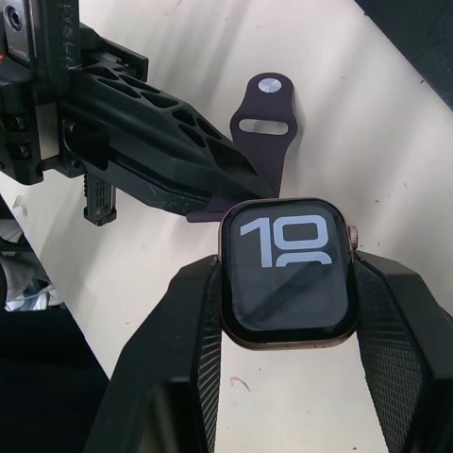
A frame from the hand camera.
Query: Which is the far one, the dark purple strap located at x=270, y=90 or the watch located at x=289, y=292? Answer in a sentence.
Result: Of the dark purple strap located at x=270, y=90 and the watch located at x=289, y=292, the camera is farther from the dark purple strap.
Query: To grasp the watch located at x=289, y=292, what opening width is needed (mm)? Answer in a sentence.
Result: Measured across, the watch located at x=289, y=292 comes to 32 mm.
